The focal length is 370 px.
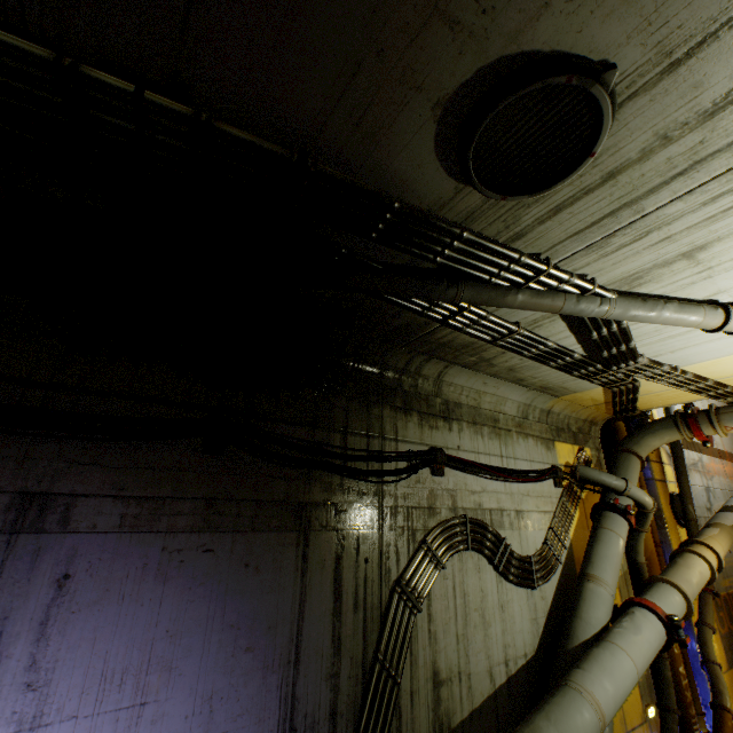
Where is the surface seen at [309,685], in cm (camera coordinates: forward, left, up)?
(346, 54, -301)

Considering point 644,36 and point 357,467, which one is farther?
point 357,467

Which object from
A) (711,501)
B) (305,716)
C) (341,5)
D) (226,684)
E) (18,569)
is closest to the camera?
(341,5)

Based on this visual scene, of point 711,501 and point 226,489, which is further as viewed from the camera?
point 711,501

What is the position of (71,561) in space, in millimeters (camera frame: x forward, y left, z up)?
(2805, 2257, -1494)

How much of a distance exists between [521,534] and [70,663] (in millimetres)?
5559

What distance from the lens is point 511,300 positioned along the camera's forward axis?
334 cm

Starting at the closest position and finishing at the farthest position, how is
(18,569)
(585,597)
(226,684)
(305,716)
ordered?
(18,569) → (226,684) → (305,716) → (585,597)

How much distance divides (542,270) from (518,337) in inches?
54.4

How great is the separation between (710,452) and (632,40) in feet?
50.0

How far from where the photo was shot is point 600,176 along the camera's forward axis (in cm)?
241

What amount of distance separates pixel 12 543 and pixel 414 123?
155 inches

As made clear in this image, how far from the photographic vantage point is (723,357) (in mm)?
5043

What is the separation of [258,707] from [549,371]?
5328 millimetres

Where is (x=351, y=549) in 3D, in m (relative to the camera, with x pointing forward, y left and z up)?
(4.10, 0.17, -2.04)

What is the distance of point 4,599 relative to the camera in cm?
256

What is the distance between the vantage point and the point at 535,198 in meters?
2.58

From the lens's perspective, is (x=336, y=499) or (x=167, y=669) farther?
(x=336, y=499)

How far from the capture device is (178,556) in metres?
3.19

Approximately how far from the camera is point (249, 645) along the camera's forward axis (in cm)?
329

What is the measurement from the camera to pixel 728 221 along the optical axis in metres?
2.75

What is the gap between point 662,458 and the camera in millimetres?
9781

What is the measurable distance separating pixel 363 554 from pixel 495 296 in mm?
3141
